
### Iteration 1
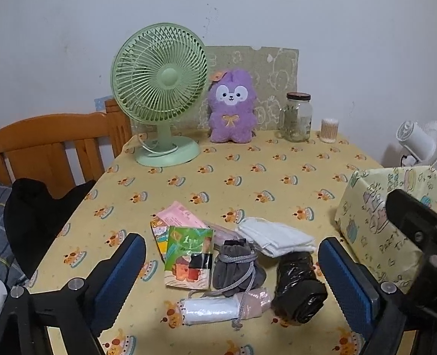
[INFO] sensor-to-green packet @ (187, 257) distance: 248 millimeters.
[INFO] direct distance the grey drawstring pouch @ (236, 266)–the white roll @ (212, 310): 54 millimeters.
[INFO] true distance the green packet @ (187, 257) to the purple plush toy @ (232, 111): 468 millimeters.
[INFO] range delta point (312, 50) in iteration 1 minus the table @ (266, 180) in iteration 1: 162 millimeters.

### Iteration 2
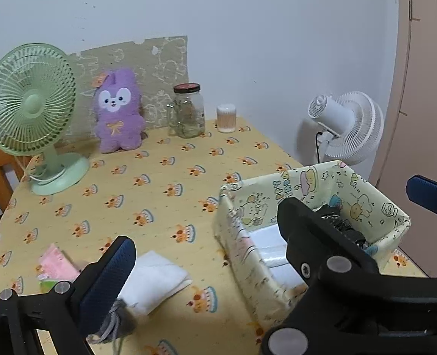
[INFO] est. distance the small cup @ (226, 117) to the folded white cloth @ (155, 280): 498 millimeters.
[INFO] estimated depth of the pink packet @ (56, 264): 242 millimeters.
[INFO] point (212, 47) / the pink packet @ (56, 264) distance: 665 millimeters.
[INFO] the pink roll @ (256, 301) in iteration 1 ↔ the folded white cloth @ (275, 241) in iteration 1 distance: 72 millimeters.
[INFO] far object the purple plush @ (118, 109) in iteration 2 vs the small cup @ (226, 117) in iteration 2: The small cup.
